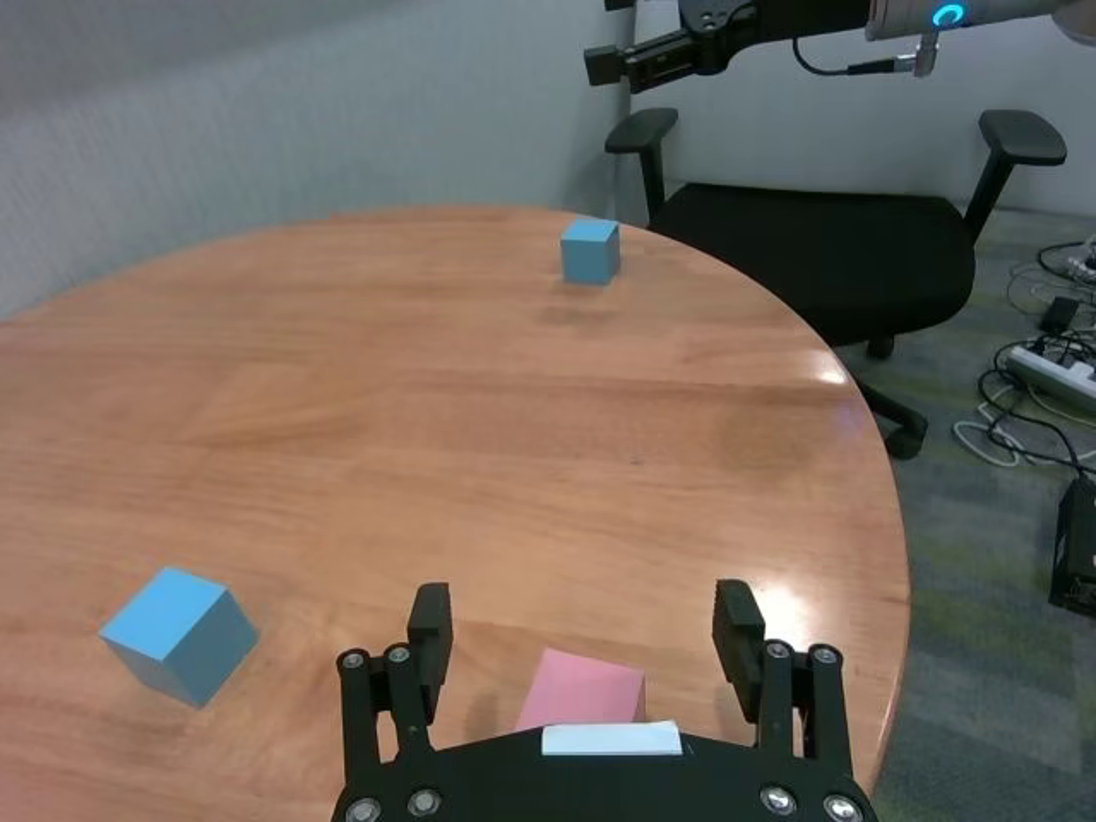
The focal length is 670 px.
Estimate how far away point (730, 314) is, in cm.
38.5
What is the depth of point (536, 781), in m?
0.100
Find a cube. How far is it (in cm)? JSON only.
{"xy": [180, 634], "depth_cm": 21.5}
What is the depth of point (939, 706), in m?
0.937
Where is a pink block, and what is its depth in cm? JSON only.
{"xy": [576, 689], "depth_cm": 18.8}
